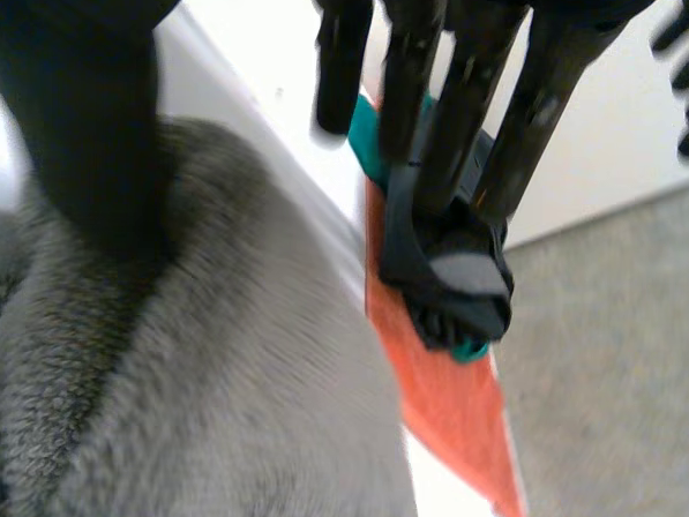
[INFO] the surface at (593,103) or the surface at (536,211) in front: surface at (593,103)
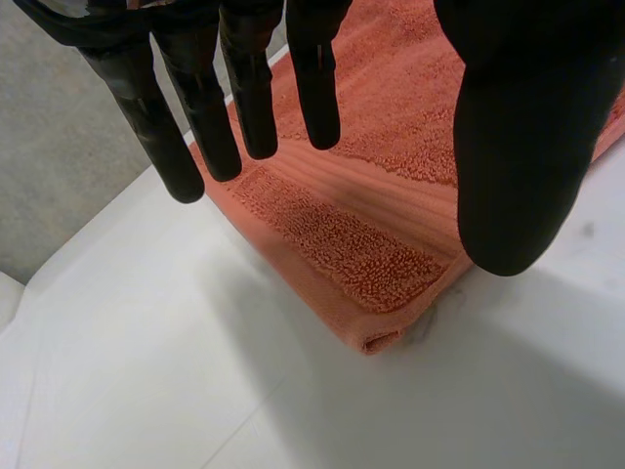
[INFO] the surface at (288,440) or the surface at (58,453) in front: surface at (288,440)
